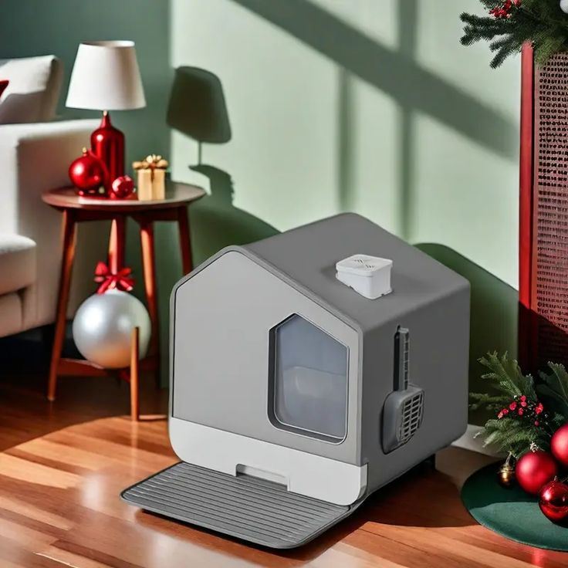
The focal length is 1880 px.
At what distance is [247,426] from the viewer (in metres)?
4.36

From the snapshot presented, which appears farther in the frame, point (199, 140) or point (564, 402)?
point (199, 140)

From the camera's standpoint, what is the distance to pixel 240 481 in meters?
4.44

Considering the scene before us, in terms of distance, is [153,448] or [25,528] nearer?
[25,528]

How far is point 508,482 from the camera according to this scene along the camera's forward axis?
447cm

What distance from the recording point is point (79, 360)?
5.64 meters

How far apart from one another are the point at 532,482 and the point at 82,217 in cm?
170

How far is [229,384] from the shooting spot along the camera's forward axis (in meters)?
4.38

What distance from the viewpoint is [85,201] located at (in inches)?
206

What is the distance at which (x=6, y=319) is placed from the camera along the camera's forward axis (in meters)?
5.33

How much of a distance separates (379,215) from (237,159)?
23.8 inches

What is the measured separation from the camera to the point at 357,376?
4022 millimetres

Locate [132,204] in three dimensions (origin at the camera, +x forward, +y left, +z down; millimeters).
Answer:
(5187, 418, -220)

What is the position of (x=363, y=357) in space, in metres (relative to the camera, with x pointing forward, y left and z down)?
(4.01, -0.17, 0.16)

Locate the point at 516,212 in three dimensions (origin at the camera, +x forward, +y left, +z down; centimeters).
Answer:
(474, -59, -18)

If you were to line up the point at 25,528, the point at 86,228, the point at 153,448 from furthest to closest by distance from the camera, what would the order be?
1. the point at 86,228
2. the point at 153,448
3. the point at 25,528

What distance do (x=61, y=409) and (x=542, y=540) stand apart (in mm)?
1798

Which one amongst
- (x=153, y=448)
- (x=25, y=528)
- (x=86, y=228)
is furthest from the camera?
(x=86, y=228)

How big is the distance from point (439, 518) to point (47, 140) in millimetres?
1830

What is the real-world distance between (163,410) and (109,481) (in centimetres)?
87

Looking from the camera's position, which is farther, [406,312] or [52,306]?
[52,306]

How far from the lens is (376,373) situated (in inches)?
161

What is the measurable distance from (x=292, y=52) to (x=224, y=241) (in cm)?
68
